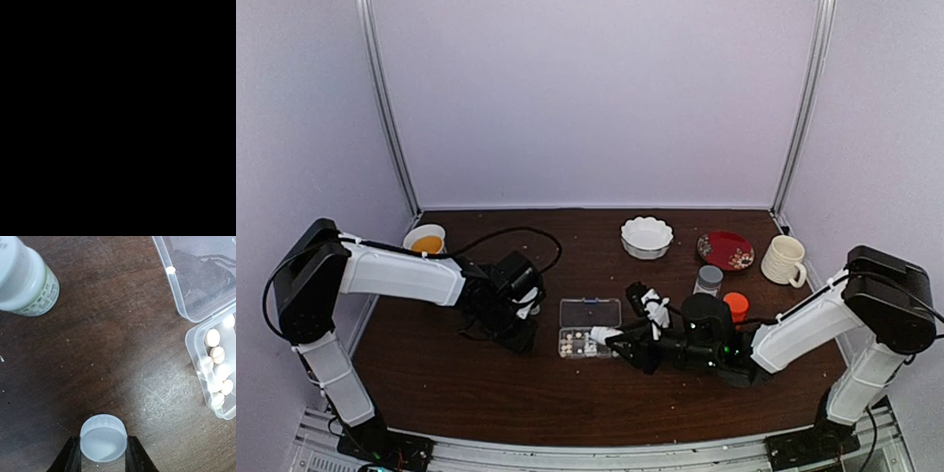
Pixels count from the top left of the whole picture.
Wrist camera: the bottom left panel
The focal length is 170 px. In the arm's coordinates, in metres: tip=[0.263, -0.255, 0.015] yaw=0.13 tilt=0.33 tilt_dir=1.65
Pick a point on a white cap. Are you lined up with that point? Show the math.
White cap: pixel (102, 437)
Spot straight below the gripper: (102, 444)
Error right in the image ≈ -0.001 m
Error up in the image ≈ 0.009 m
Image right, in the arm's axes = (cos(yaw), sin(yaw)) = (cos(0.13), sin(0.13)) = (0.992, 0.130)
Image up, in the arm's axes = (-sin(yaw), cos(yaw)) = (-0.130, 0.992)
Move = error right · image right + error up · image up = -0.001 · (0.992, 0.130) + 0.009 · (-0.130, 0.992) = (-0.002, 0.009) m
Goal = tip + move = (0.263, -0.255) + (-0.002, 0.009) = (0.261, -0.246) m
Distance to move = √((-0.002)² + 0.009²) = 0.009 m
Lined up (within 0.02 m)? 0.009 < 0.02, so yes
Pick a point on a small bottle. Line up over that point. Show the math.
Small bottle: pixel (8, 275)
Spot straight below the gripper: (102, 444)
Error right in the image ≈ -0.030 m
Error up in the image ≈ 0.083 m
Image right, in the arm's axes = (cos(yaw), sin(yaw)) = (cos(0.13), sin(0.13)) = (0.992, 0.130)
Image up, in the arm's axes = (-sin(yaw), cos(yaw)) = (-0.130, 0.992)
Move = error right · image right + error up · image up = -0.030 · (0.992, 0.130) + 0.083 · (-0.130, 0.992) = (-0.041, 0.078) m
Goal = tip + move = (0.263, -0.255) + (-0.041, 0.078) = (0.222, -0.177) m
Distance to move = √((-0.041)² + 0.078²) = 0.088 m
Already lined up (within 0.02 m)? 0.088 ≥ 0.02, so no
